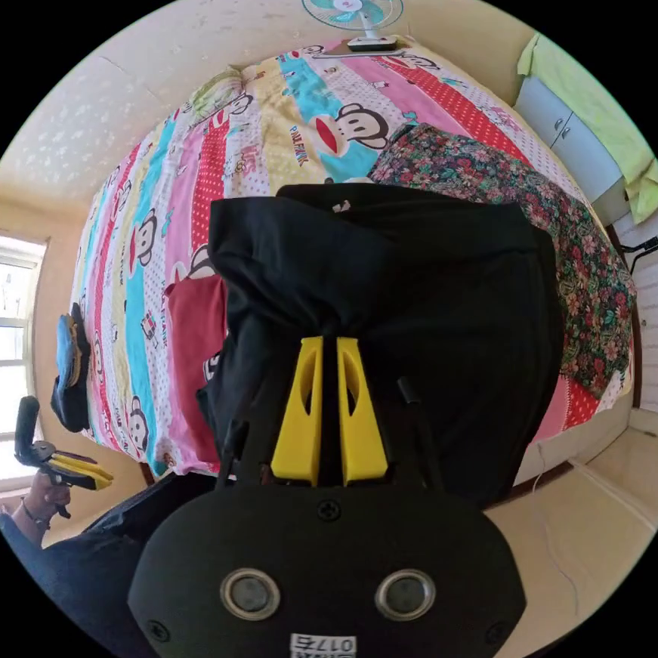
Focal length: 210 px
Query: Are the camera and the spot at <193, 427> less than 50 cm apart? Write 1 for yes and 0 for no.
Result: 1
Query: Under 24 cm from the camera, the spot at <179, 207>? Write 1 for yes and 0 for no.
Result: 0
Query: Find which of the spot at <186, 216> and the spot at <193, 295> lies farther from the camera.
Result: The spot at <186, 216>.
